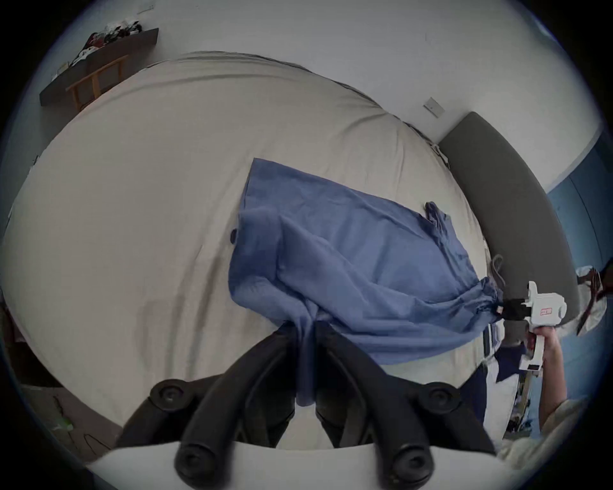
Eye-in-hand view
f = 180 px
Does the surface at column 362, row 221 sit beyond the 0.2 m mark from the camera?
yes
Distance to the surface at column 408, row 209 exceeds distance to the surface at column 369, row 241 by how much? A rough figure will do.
about 0.09 m
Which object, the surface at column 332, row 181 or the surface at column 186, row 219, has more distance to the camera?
the surface at column 332, row 181
